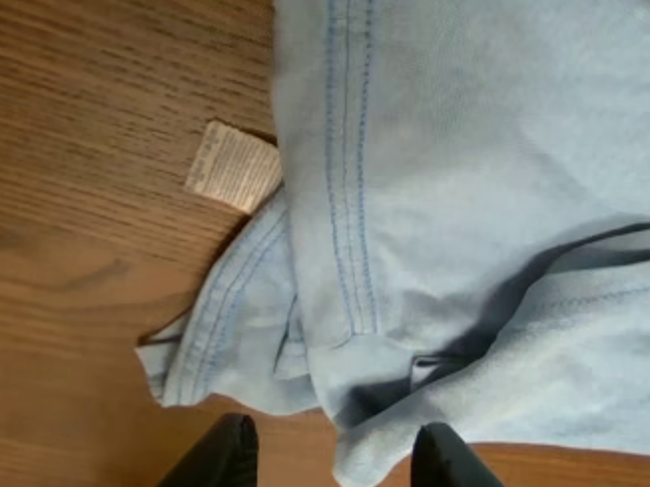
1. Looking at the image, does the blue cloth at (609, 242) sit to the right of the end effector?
yes
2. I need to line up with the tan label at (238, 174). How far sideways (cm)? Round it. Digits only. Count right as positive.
-3
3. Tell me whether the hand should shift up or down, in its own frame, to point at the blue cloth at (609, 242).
down
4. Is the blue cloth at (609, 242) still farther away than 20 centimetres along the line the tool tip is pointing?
no
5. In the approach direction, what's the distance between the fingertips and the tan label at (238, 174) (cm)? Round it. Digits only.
11
